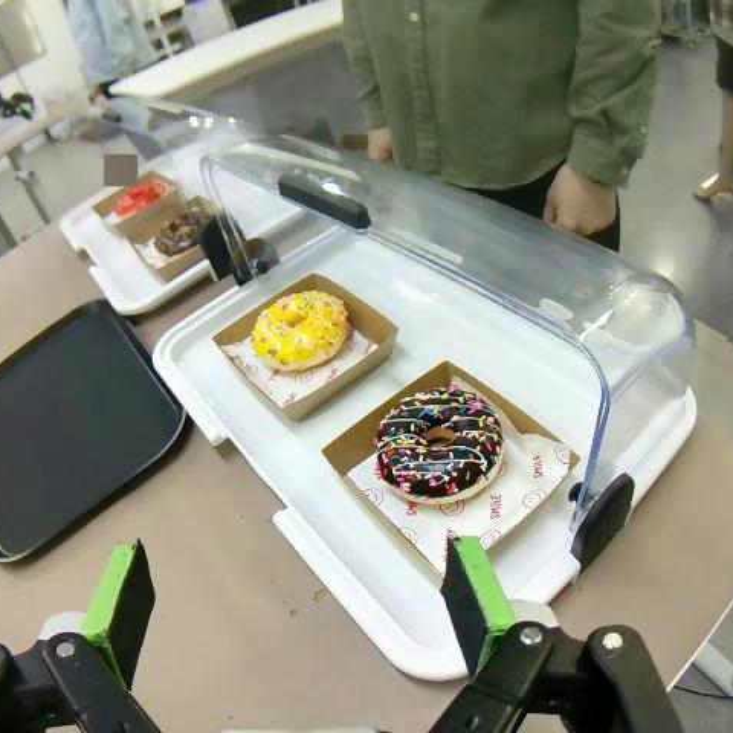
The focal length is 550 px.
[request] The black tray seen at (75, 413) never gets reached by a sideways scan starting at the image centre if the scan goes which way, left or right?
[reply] right
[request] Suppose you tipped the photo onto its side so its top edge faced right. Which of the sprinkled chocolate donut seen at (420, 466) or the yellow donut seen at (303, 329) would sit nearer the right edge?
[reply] the yellow donut
